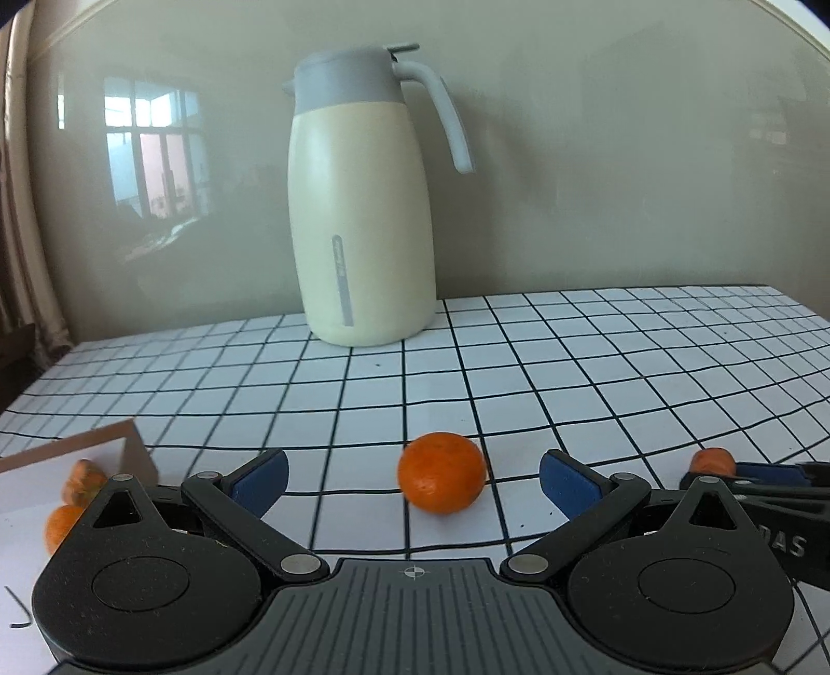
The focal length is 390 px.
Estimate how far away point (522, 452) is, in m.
0.217
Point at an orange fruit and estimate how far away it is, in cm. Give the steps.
Position in the image: (442, 470)
Opposite edges: (400, 459), (482, 486)
Size in pixels = √((482 − 400)² + (486 − 459)²) = 86 px
Actual size ≈ 4.1 cm
Depth = focal length × actual size ÷ size in pixels = 390 × 4.1 ÷ 86 = 18.6 cm
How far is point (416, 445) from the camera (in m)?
0.182
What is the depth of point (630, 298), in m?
0.406
